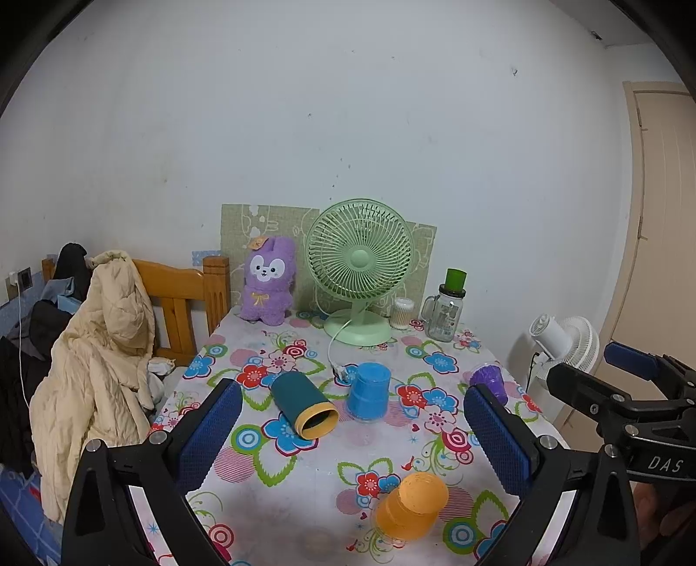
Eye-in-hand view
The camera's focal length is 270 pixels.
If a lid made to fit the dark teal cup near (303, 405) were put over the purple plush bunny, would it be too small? Yes.
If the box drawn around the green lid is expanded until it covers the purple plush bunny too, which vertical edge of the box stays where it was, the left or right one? Right.
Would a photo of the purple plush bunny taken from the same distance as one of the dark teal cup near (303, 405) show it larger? Yes.
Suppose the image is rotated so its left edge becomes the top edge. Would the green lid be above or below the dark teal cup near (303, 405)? Below.
